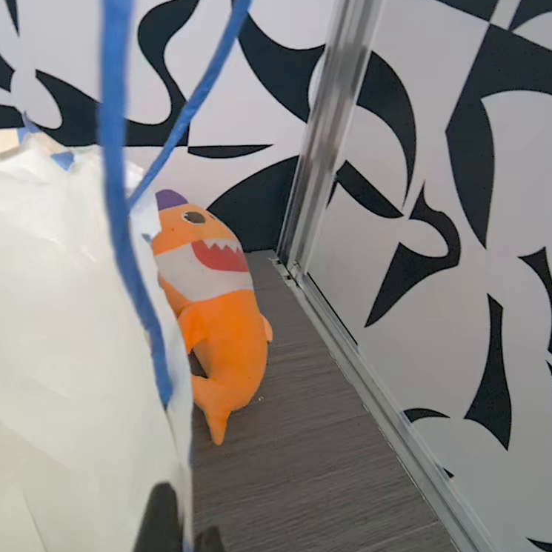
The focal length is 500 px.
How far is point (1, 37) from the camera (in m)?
0.430
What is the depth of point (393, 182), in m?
0.506
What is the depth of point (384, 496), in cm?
39.6
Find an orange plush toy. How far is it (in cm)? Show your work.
Pixel: (204, 273)
Endpoints: (185, 199), (244, 405)
Size in the image = sqrt((244 - 185)^2 + (405 - 199)^2) = 214 px
Actual size ≈ 20.3 cm
Distance from the camera = focal length * actual size / size in the image = 500 * 20.3 / 214 = 47.4 cm
